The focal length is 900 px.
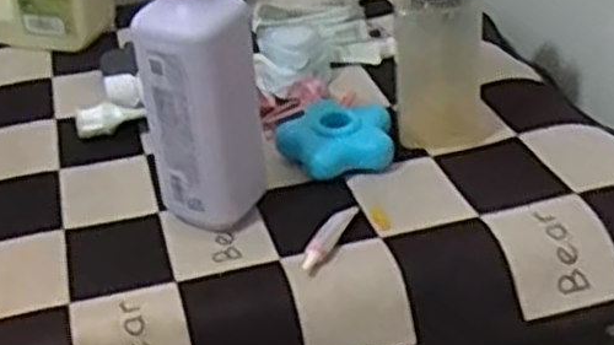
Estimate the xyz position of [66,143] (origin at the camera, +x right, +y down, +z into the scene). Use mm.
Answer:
(-229, -28, 849)

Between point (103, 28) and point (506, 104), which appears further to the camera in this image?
point (103, 28)

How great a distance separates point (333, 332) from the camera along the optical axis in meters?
0.676

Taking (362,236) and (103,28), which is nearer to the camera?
(362,236)

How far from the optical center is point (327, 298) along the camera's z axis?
0.677 metres

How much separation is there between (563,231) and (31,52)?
1.985 ft

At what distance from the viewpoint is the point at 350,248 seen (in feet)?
2.257

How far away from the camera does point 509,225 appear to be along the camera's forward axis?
0.699 m

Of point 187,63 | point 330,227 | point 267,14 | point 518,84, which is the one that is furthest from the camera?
point 267,14

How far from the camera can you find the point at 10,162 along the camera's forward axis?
2.658ft

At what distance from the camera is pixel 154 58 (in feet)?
2.099

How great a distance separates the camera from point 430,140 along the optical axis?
0.807 meters

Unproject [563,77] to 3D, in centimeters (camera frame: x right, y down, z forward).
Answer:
(25.2, -9.4, 91.5)

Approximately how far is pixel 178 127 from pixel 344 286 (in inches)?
6.73

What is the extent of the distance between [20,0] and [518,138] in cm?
54.9

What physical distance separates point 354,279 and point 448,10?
0.790 ft

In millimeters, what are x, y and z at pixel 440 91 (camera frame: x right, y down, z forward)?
(114, -70, 790)

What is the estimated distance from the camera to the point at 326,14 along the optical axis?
960 mm

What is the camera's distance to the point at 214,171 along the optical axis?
0.693 meters

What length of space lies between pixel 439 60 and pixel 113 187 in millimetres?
300

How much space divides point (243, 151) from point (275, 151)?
11.6 centimetres

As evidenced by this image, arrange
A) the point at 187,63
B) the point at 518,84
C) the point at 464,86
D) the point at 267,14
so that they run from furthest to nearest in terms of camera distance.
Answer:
the point at 267,14, the point at 518,84, the point at 464,86, the point at 187,63

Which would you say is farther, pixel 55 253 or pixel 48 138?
pixel 48 138
